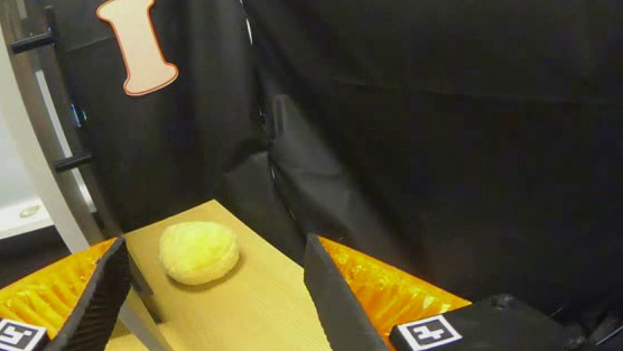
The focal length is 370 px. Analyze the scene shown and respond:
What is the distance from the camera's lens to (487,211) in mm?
644

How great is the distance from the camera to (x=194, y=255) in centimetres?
66.3

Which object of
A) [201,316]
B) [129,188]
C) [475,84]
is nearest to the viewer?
[475,84]

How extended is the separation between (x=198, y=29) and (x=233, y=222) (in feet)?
2.006

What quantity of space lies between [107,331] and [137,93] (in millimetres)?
867

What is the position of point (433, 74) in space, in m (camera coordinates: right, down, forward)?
(0.216, -0.179, 0.571)

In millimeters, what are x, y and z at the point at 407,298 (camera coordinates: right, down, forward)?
(34, 48, 112)

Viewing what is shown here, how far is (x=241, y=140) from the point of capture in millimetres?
1068

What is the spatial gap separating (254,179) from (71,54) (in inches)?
27.31

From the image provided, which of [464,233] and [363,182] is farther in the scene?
[363,182]

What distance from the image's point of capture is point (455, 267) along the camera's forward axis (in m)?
0.777

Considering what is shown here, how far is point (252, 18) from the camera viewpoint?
90.7 centimetres

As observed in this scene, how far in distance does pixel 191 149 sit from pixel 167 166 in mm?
90

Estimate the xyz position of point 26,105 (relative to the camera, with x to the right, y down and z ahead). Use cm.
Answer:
(-16.3, -3.8, 15.6)

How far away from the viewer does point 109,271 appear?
0.120 m

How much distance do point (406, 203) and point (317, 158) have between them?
34.3 cm

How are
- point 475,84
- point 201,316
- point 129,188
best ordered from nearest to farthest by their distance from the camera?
point 475,84, point 201,316, point 129,188

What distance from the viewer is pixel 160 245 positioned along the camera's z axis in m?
0.697

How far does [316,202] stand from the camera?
3.625 feet

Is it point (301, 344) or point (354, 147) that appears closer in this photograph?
point (301, 344)

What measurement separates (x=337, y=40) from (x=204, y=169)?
1.968 ft

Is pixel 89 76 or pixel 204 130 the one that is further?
pixel 204 130

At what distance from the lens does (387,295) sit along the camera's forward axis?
116mm
